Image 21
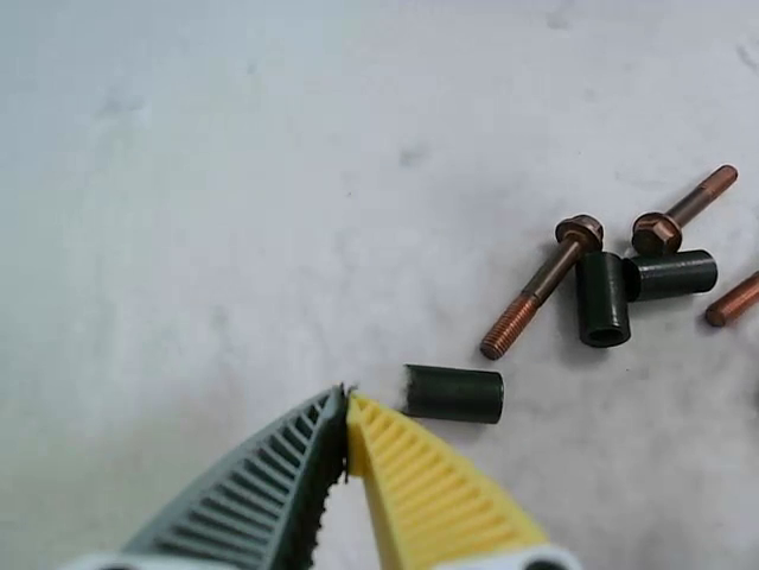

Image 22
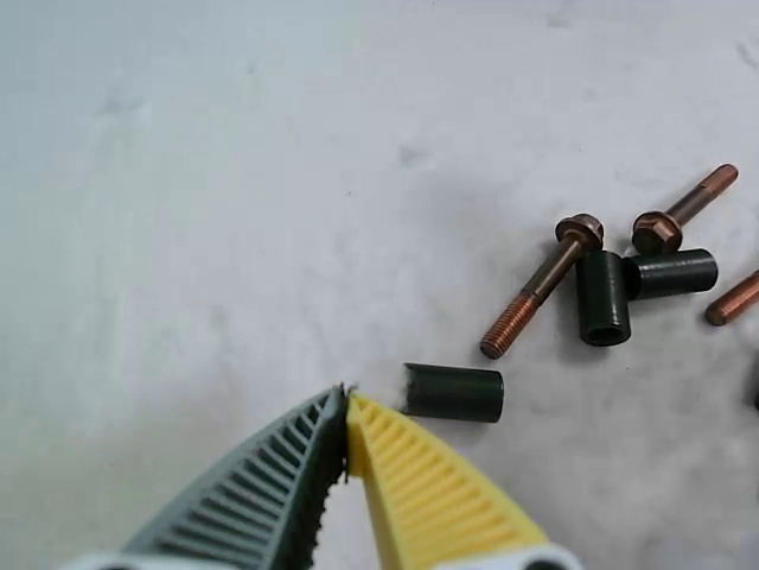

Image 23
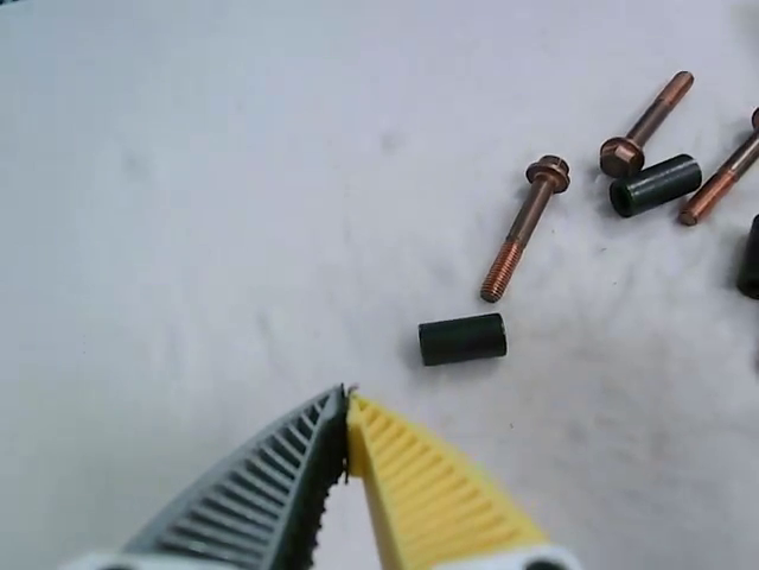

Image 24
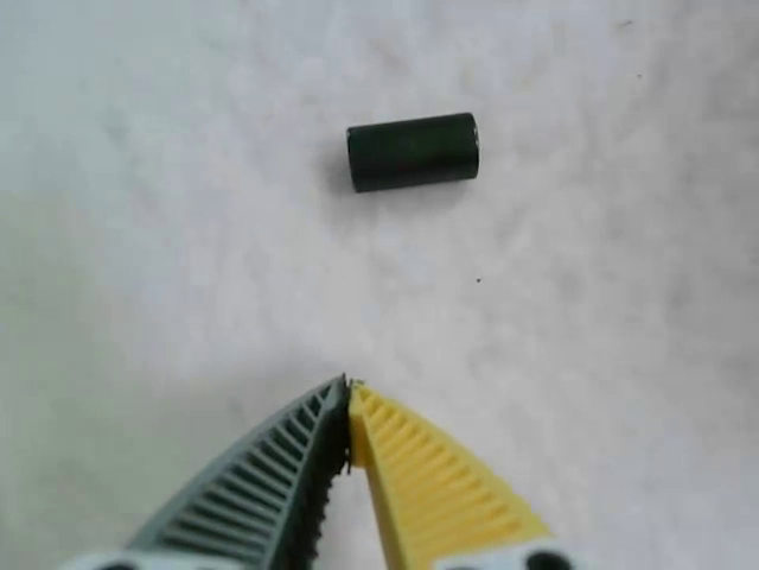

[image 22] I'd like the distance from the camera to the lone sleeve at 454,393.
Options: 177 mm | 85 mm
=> 177 mm
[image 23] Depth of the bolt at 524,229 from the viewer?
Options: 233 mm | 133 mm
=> 233 mm
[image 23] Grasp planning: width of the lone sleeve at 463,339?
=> 17 mm
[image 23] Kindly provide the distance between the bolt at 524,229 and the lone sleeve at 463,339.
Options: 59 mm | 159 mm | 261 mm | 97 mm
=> 59 mm
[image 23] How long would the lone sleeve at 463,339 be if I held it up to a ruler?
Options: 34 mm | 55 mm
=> 34 mm
